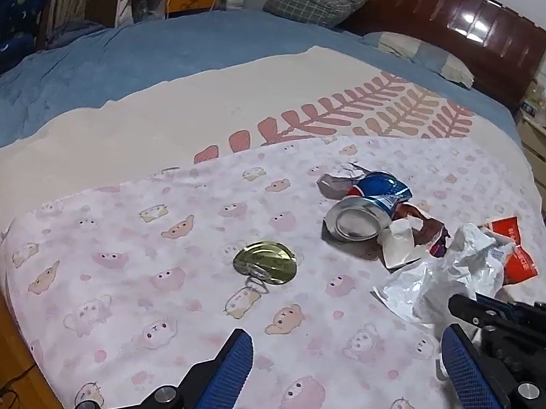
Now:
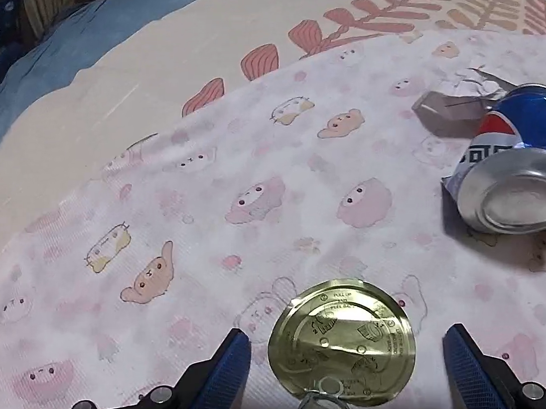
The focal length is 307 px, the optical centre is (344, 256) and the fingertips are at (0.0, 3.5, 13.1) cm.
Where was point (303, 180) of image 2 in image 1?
[255, 206]
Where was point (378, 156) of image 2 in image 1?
[293, 203]
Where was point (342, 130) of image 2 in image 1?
[277, 188]
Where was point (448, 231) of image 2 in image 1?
[322, 238]
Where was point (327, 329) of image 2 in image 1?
[259, 258]
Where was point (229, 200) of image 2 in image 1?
[220, 206]
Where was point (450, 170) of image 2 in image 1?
[327, 211]
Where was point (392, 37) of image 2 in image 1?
[317, 139]
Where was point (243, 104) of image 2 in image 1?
[228, 165]
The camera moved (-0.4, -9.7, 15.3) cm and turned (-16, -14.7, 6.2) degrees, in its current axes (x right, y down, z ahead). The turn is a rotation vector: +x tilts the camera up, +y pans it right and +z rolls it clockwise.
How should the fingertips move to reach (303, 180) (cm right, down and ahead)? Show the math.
Same point in image 1: (255, 206)
Lens distortion: small
With the camera's turn undone = (255, 206) rotated by (16, 14.7, -6.2) degrees = (323, 122)
Parallax in y = 122 - 180 = -58 px
Pixels from centre = 122 - 256 = -134 px
Depth = (focal length × move down - pixels from centre × move ahead) / parallax = (307 × (-9.7) - (-134) × 15.3) / (-58) = (-2977.9 - (-2050.2)) / (-58) = -927.7 / (-58) = 16.0 cm
Right of the camera ≈ -2.2 cm
Down from the camera ≈ -4.1 cm
From the fingertips = (right, down, depth) - fingertips = (-2.2, -4.1, 16.0) - (0.0, 3.5, 13.1) = (-2.2, -7.6, 2.9) cm
Would the fingertips close on that exact spot? no
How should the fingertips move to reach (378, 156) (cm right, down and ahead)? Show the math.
Same point in image 1: (293, 203)
Lens distortion: small
With the camera's turn undone = (293, 203) rotated by (16, 14.7, -6.2) degrees = (361, 111)
Parallax in y = 111 - 156 = -45 px
Pixels from centre = 111 - 256 = -145 px
Depth = (focal length × move down - pixels from centre × move ahead) / parallax = (307 × (-9.7) - (-145) × 15.3) / (-45) = (-2977.9 - (-2218.5)) / (-45) = -759.4 / (-45) = 16.9 cm
Right of the camera ≈ 2.0 cm
Down from the camera ≈ -5.7 cm
From the fingertips = (right, down, depth) - fingertips = (2.0, -5.7, 16.9) - (0.0, 3.5, 13.1) = (2.0, -9.2, 3.8) cm
Would the fingertips close on that exact spot? no
